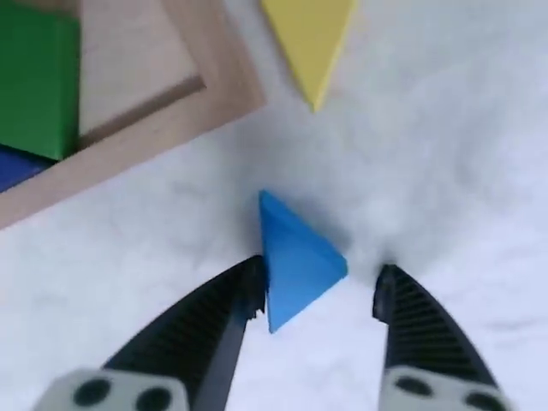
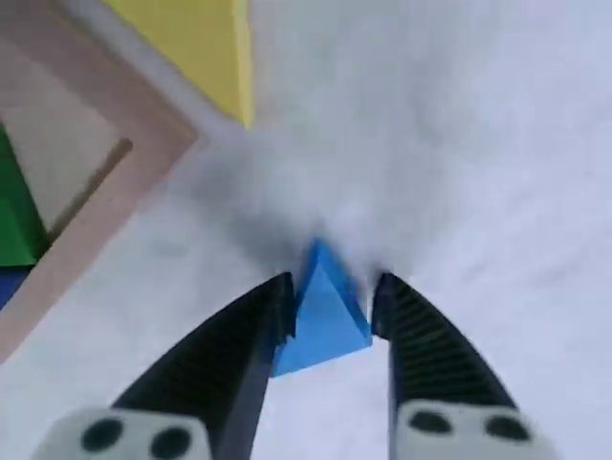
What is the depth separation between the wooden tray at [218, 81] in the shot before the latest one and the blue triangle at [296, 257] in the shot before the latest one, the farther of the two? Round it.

The gap is 2 cm.

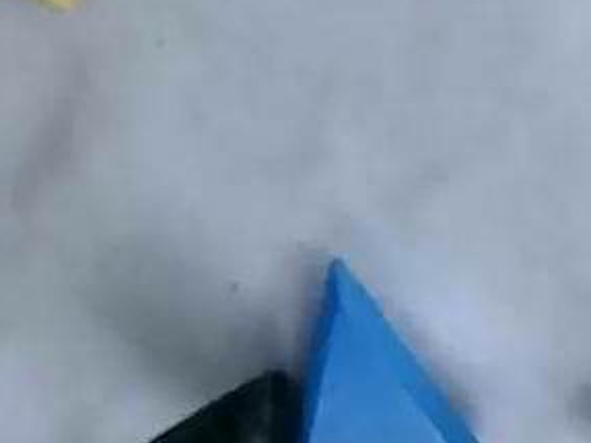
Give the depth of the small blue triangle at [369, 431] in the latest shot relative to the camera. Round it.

Depth: 11 cm.

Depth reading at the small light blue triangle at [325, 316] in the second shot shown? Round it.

Around 12 cm.

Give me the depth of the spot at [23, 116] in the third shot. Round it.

The camera is 11 cm from the spot at [23, 116] in the third shot.

